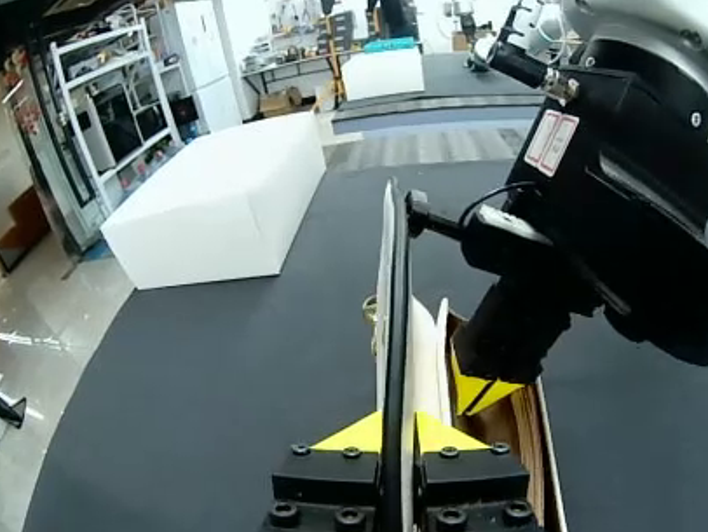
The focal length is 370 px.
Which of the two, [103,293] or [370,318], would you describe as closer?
[370,318]

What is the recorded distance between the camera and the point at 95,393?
430mm

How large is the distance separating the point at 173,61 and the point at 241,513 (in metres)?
5.01

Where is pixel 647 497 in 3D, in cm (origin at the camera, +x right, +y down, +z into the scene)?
(24.6, 20.0, 19.3)

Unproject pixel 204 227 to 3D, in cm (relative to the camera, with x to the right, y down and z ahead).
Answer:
(-21.9, -5.7, 50.9)

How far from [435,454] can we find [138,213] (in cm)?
57.8

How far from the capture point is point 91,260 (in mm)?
2979

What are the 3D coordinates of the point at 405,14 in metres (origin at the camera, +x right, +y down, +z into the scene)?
(0.575, -3.368, 4.078)

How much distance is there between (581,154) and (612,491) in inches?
11.56

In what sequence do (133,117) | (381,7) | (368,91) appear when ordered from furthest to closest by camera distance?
(381,7) → (133,117) → (368,91)

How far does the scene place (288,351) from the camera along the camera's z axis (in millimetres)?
428

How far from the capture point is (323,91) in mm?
4883

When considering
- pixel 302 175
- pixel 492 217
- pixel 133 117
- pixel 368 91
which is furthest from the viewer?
pixel 133 117

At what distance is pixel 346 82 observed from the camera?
1441 millimetres

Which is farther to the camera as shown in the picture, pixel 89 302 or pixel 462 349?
pixel 89 302

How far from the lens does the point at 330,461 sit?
0.269ft

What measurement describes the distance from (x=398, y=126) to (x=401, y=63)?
0.45m

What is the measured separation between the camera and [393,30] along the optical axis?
13.643ft

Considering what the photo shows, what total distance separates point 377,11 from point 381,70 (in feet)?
11.86

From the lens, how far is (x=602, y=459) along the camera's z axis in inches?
9.42

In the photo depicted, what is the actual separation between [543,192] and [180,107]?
4.90 metres

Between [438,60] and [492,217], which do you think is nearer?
[492,217]

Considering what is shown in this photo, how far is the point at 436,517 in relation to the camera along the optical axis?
2.48 inches
